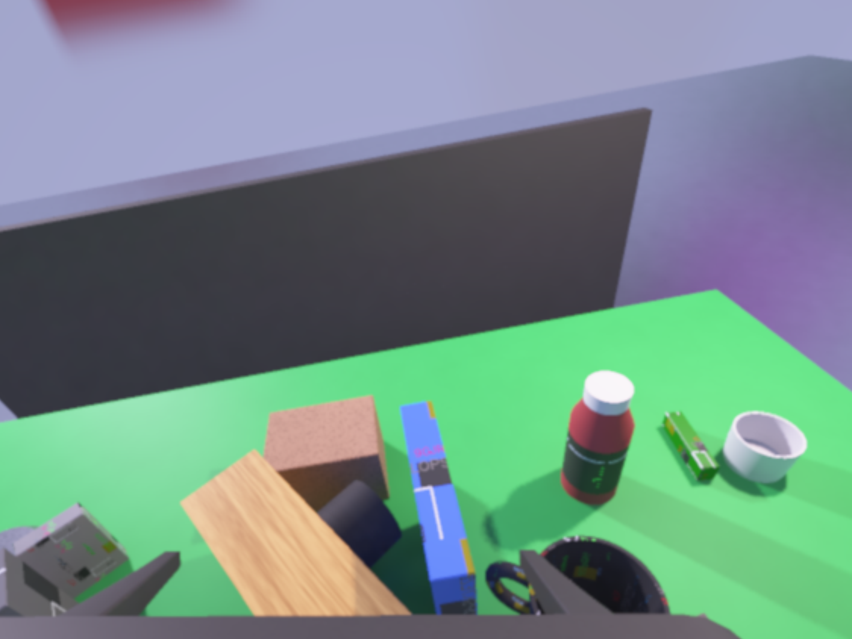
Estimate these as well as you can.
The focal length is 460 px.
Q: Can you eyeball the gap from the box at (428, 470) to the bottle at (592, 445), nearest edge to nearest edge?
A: approximately 10.3 centimetres
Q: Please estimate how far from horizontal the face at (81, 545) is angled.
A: approximately 90°
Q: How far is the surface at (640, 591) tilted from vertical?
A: approximately 4°
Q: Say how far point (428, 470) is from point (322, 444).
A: approximately 14.7 centimetres
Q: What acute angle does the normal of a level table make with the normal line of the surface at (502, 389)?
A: approximately 0°
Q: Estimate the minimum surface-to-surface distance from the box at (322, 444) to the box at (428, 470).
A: approximately 3.5 centimetres
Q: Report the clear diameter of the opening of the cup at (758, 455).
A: approximately 4.3 centimetres
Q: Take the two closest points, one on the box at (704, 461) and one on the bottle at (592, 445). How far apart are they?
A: approximately 6.1 centimetres
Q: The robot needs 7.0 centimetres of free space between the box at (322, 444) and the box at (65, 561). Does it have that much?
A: yes
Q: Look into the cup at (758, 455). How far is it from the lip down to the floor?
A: approximately 3.0 centimetres
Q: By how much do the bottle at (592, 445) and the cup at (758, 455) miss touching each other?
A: approximately 9.0 centimetres
